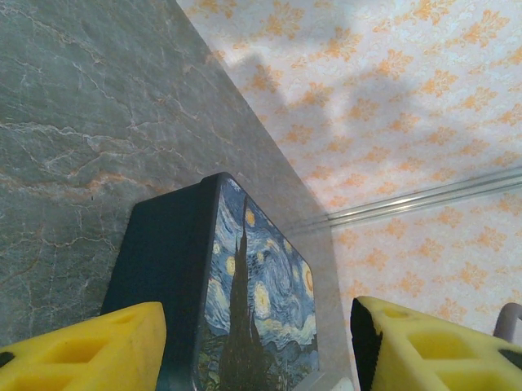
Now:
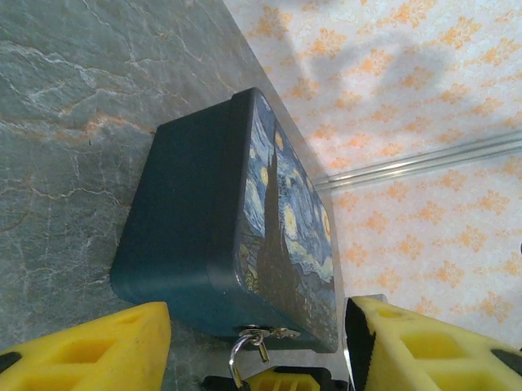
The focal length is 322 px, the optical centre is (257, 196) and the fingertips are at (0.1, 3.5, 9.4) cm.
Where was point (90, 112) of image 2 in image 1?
[94, 172]
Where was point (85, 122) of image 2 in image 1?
[89, 181]
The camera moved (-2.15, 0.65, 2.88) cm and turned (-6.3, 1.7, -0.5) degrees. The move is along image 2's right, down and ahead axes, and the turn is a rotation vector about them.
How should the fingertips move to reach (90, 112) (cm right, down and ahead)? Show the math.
Same point in image 1: (94, 172)
Lens distortion: small
Corrected for the turn = (94, 172) rotated by (6.3, -1.7, 0.5) degrees = (80, 134)
Shift in y = 134 - 112 = 22 px
Pixels from centre = 134 - 196 = -62 px
Depth = (focal length * move down - pixels from centre * move ahead) / shift = (322 * 0.65 - (-62) * 2.88) / 22 = (209.3 - (-178.56)) / 22 = 387.86 / 22 = 17.6 cm
Right of the camera = (x - centre x) * depth / focal length = (90 - 257) * 17.6 / 322 = -9.1 cm
Down from the camera = (y - centre y) * depth / focal length = (112 - 196) * 17.6 / 322 = -4.6 cm
Offset = (right, down, depth) - fingertips = (-9.1, -4.6, 17.6) - (0.1, 3.5, 9.4) = (-9.2, -8.1, 8.2) cm
Between the fingers? no
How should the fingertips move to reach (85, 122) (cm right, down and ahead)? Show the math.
Same point in image 1: (89, 181)
Lens distortion: small
Corrected for the turn = (89, 181) rotated by (6.3, -1.7, 0.5) degrees = (75, 143)
Shift in y = 143 - 122 = 21 px
Pixels from centre = 143 - 196 = -53 px
Depth = (focal length * move down - pixels from centre * move ahead) / shift = (322 * 0.65 - (-53) * 2.88) / 21 = (209.3 - (-152.64)) / 21 = 361.94 / 21 = 17.2 cm
Right of the camera = (x - centre x) * depth / focal length = (85 - 257) * 17.2 / 322 = -9.2 cm
Down from the camera = (y - centre y) * depth / focal length = (122 - 196) * 17.2 / 322 = -4.0 cm
Offset = (right, down, depth) - fingertips = (-9.2, -4.0, 17.2) - (0.1, 3.5, 9.4) = (-9.3, -7.5, 7.8) cm
Between the fingers? no
